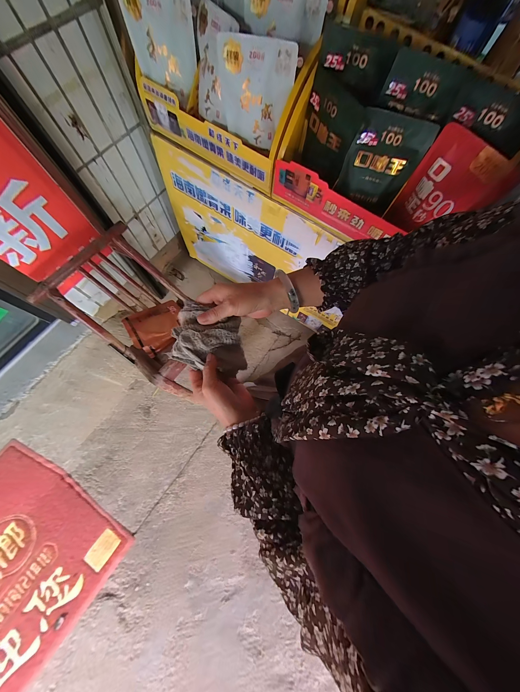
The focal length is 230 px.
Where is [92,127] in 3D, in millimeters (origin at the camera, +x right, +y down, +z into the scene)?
(-480, -627, 657)

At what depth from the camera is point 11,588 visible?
3.101 ft

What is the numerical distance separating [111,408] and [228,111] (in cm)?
124.2

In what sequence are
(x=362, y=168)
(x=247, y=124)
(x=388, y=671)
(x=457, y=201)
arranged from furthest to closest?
(x=247, y=124) → (x=362, y=168) → (x=457, y=201) → (x=388, y=671)

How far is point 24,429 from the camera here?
1016 millimetres

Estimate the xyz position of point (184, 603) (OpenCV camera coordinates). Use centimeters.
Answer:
(-31.8, 108.4, 96.3)

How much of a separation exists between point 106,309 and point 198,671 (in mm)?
1632

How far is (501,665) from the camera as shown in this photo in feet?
0.275

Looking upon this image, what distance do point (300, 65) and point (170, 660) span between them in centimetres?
194.7

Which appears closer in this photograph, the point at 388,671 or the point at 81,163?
the point at 388,671

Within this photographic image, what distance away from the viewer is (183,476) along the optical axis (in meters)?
1.077

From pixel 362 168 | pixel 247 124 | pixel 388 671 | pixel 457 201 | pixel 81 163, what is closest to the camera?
pixel 388 671

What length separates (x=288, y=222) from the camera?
28.21 inches

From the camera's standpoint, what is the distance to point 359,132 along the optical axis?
0.454m

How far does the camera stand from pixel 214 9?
45.5 centimetres

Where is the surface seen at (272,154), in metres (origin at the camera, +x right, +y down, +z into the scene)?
(0.033, -0.518, 0.619)

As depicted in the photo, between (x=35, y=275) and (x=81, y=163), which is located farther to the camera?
(x=35, y=275)

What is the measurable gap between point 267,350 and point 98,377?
0.852m

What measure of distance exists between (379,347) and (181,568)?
1331mm

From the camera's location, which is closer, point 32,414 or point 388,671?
point 388,671

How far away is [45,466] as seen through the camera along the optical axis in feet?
3.379

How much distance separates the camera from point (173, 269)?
4.217 ft

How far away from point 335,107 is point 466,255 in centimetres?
50.3
